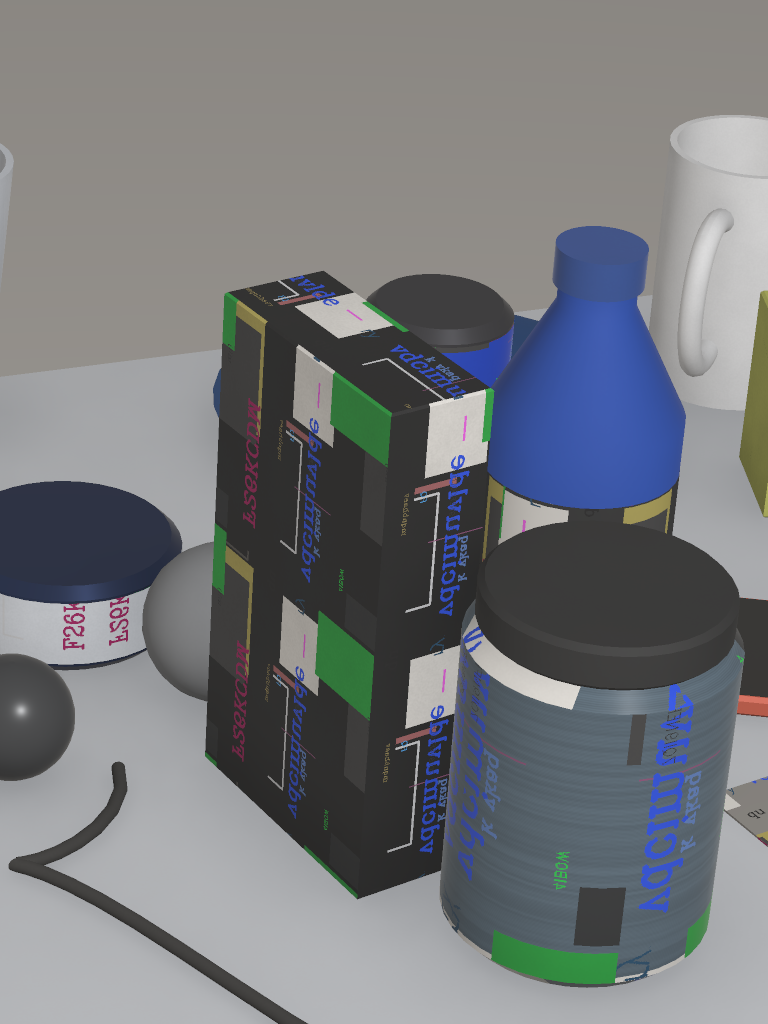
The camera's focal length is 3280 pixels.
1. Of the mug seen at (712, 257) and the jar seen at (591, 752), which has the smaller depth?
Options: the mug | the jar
the jar
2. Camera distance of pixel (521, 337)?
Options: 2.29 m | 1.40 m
1.40 m
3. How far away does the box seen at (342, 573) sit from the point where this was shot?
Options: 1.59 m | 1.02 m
1.02 m
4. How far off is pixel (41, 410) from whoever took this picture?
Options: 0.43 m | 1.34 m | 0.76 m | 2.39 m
1.34 m
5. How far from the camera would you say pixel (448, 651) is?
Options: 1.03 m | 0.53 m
1.03 m
